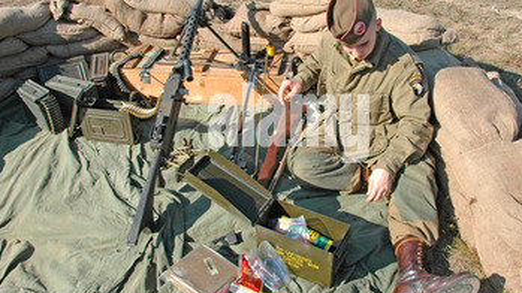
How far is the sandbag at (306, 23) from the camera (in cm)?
477.1
